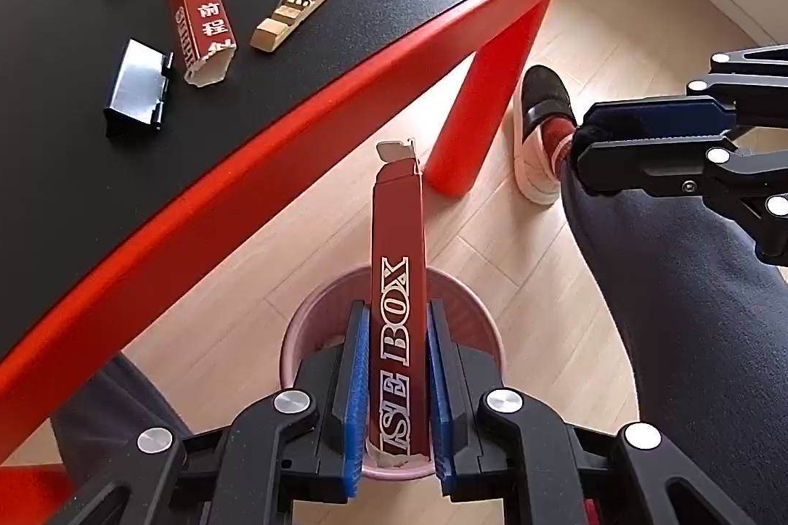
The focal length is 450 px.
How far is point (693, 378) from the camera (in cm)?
24.3
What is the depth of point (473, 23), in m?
0.24
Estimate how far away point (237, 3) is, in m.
0.20
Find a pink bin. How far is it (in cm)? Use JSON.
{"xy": [465, 306], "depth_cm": 43.5}
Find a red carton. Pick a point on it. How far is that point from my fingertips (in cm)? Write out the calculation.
Where the fingertips would meet: pixel (396, 324), depth ≈ 13.1 cm
Red carton: pixel (397, 412), depth ≈ 9.9 cm
Ahead = object depth − fingertip depth = 9.9 − 13.1 = -3.2 cm
Right of the fingertips ≈ 0.0 cm
Down from the fingertips ≈ 1.4 cm
Distance = √(ahead² + right² + down²) = √((-3.2)² + 0.0² + 1.4²) = 3.5 cm
